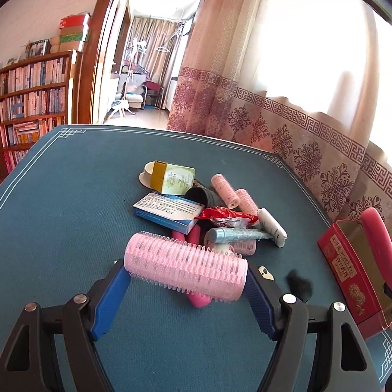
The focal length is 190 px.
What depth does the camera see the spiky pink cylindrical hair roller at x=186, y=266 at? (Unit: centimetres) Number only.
9.1
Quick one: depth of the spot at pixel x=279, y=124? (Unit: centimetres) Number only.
63.4
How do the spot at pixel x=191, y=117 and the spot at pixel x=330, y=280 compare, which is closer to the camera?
spot at pixel x=330, y=280
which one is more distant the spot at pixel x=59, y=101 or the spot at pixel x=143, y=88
spot at pixel x=143, y=88
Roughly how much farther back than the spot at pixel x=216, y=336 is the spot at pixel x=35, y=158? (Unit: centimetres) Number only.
14.0
